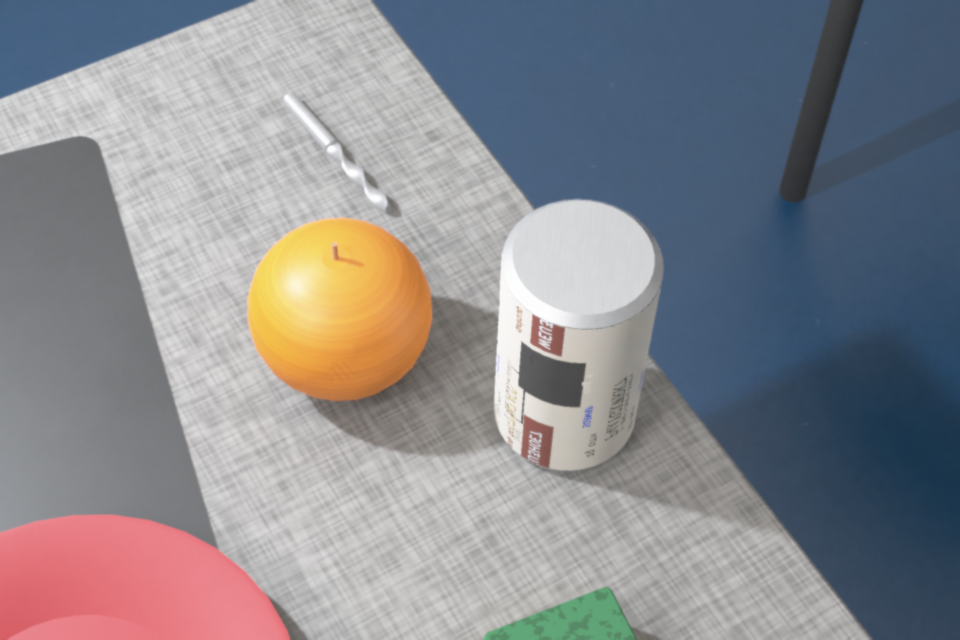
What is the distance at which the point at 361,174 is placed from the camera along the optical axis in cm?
81.6

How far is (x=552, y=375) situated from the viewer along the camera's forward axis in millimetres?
660

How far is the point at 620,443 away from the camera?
0.723 metres

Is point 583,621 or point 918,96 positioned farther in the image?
point 918,96

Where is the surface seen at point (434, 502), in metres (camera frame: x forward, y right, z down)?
(0.716, -0.021, 0.082)

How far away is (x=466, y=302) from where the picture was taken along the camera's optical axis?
78.0 cm

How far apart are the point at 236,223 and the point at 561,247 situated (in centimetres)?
22.4

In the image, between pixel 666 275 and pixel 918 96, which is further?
pixel 918 96

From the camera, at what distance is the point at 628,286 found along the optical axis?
636 mm

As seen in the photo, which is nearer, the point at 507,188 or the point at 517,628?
the point at 517,628

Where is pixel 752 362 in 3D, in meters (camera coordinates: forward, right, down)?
(1.495, 0.257, 0.040)

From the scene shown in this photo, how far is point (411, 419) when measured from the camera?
29.17 inches

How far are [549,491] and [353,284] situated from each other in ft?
0.429

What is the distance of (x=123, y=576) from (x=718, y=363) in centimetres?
90.0

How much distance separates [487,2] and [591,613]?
1.207 meters

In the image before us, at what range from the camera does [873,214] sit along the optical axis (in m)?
1.601

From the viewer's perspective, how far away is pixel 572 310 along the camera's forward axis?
24.75 inches
